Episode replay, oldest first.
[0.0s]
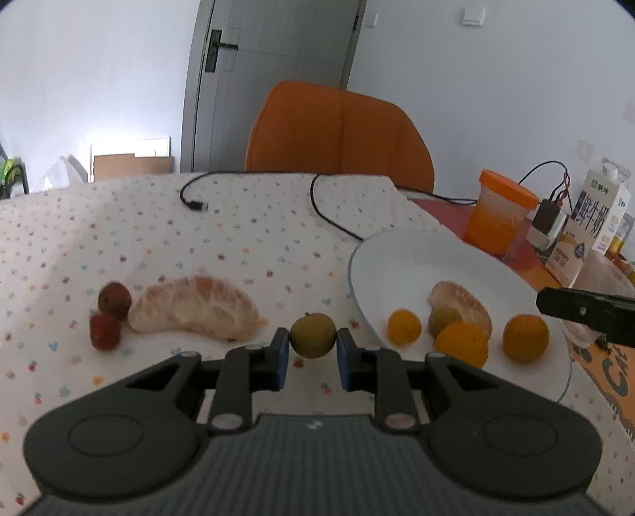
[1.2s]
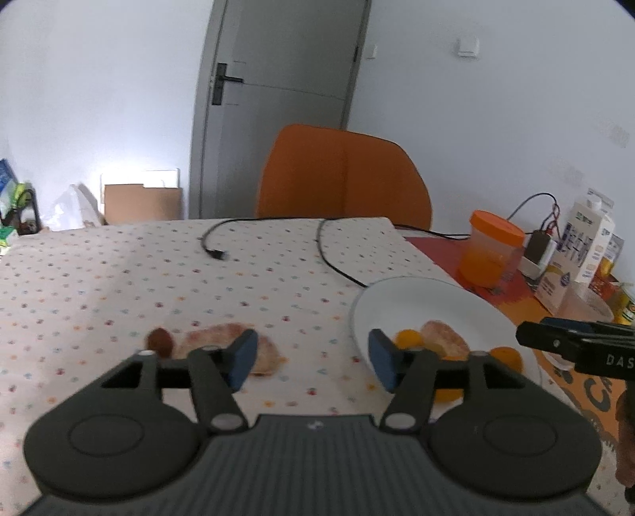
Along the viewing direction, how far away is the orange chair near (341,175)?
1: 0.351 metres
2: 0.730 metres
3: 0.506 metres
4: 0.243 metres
2: 0.730 metres
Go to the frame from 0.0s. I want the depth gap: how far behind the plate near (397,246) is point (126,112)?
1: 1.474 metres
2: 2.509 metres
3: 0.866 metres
3: 0.866 metres
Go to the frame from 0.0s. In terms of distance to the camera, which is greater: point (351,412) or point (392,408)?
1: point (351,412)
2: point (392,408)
1: point (351,412)
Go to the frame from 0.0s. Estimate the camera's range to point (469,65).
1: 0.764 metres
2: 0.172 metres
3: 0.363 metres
1: 0.764 metres
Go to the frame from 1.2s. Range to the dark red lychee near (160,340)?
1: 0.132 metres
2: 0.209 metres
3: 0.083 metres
2: 0.209 metres
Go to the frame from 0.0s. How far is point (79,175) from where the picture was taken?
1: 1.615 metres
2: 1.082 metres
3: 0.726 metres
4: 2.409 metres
2: 1.082 metres
